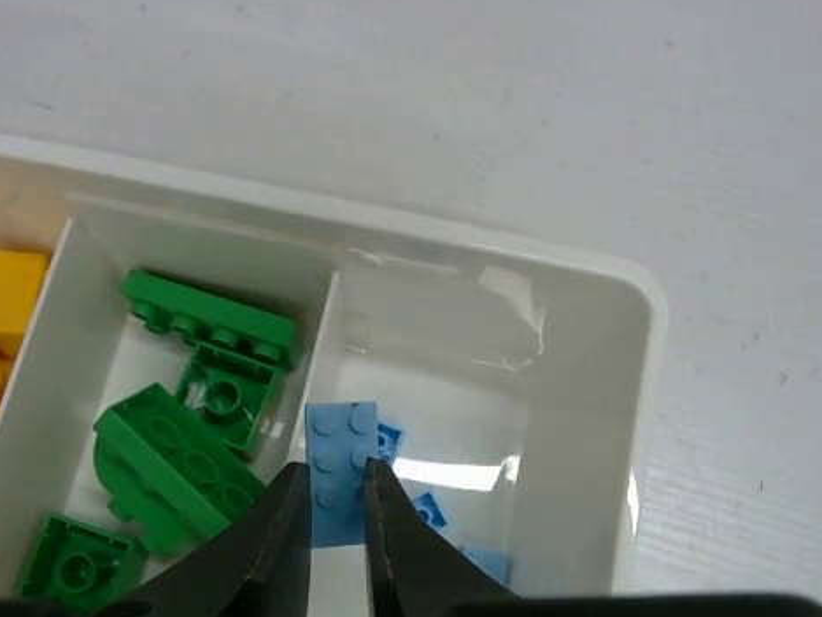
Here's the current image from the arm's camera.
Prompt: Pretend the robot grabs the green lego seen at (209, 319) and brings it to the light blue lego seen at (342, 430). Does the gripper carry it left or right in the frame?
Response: Right

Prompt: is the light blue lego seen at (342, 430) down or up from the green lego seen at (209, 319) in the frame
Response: Down

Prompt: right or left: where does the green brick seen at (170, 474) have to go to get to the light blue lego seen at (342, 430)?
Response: Right

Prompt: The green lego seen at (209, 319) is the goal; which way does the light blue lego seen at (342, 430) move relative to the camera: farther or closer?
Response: Farther

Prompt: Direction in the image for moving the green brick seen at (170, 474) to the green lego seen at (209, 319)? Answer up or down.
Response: Up

